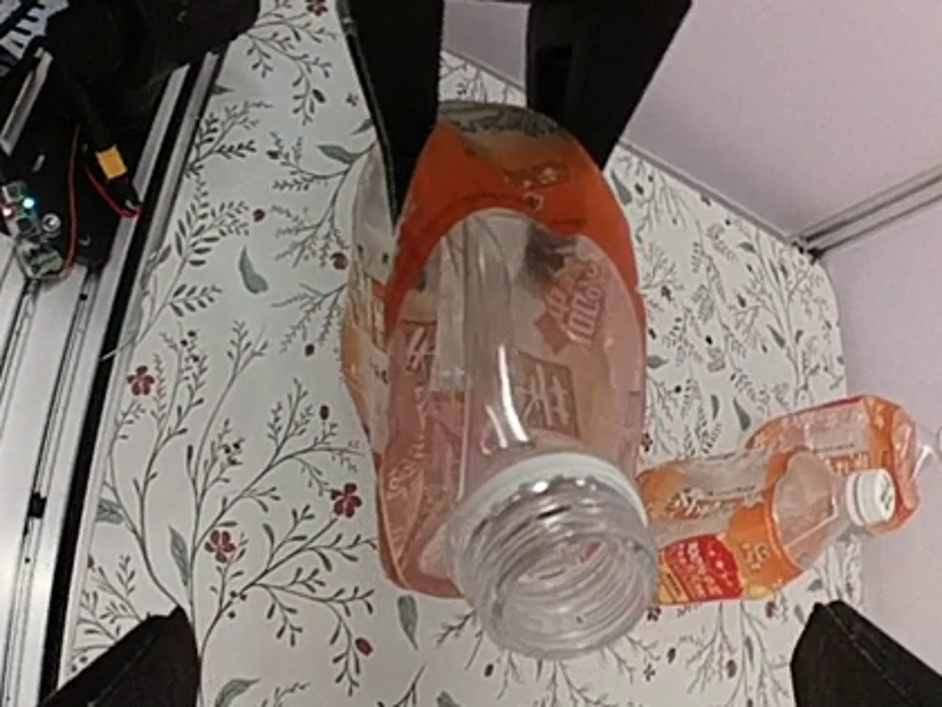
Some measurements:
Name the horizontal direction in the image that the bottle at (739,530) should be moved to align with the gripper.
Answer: left
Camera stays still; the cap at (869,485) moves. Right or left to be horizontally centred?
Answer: left
